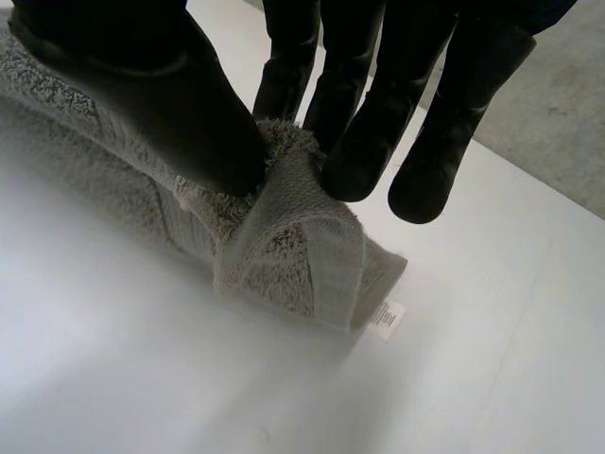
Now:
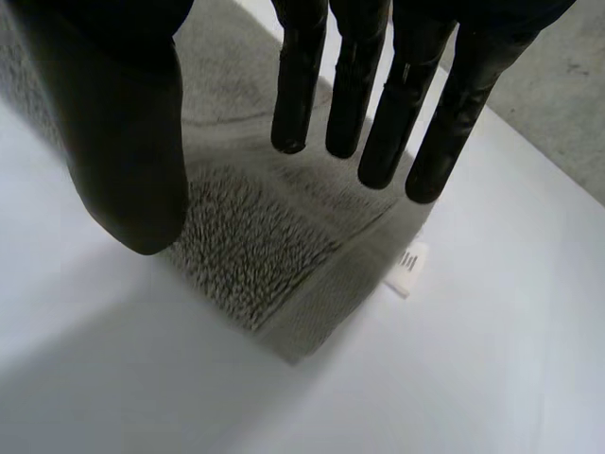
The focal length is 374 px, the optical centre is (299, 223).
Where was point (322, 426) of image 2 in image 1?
[337, 416]
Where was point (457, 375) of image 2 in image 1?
[422, 385]
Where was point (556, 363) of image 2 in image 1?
[506, 372]
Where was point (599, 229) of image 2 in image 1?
[589, 249]
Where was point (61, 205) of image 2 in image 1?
[202, 319]
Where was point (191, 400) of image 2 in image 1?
[272, 406]
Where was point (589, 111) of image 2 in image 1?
[574, 143]
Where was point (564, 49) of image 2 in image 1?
[542, 97]
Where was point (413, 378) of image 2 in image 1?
[392, 389]
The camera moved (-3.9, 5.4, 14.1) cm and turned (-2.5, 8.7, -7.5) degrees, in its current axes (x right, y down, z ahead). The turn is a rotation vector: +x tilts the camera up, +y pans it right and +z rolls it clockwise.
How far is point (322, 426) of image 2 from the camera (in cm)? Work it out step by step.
Same point in image 1: (337, 416)
Lens distortion: small
With the camera's turn undone = (337, 416) rotated by (2.5, -8.7, 7.5) degrees = (256, 396)
Parallax in x = 256 − 322 = -66 px
Pixels from centre = 256 − 299 = -43 px
Depth = (focal length × move right − pixels from centre × move ahead) / parallax = (374 × (-3.9) − (-43) × 14.1) / (-66) = (-1458.6 − (-606.3)) / (-66) = -852.3 / (-66) = 12.9 cm
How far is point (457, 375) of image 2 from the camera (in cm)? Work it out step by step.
Same point in image 1: (422, 385)
Lens distortion: small
With the camera's turn undone = (422, 385) rotated by (2.5, -8.7, 7.5) degrees = (340, 371)
Parallax in x = 340 − 457 = -117 px
Pixels from centre = 340 − 299 = 41 px
Depth = (focal length × move right − pixels from centre × move ahead) / parallax = (374 × (-3.9) − 41 × 14.1) / (-117) = (-1458.6 − 578.1) / (-117) = -2036.7 / (-117) = 17.4 cm
